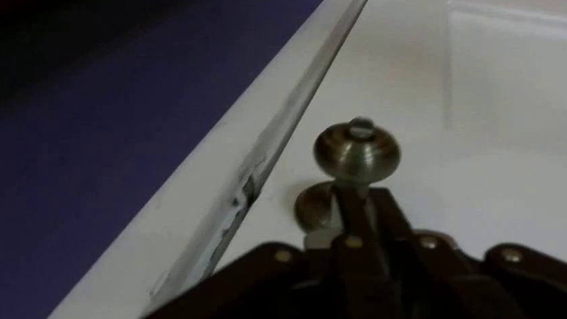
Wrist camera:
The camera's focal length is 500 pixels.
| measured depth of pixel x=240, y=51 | 21.4 inches |
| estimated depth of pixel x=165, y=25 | 23.6 inches |
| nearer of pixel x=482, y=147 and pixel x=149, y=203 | pixel x=149, y=203 |
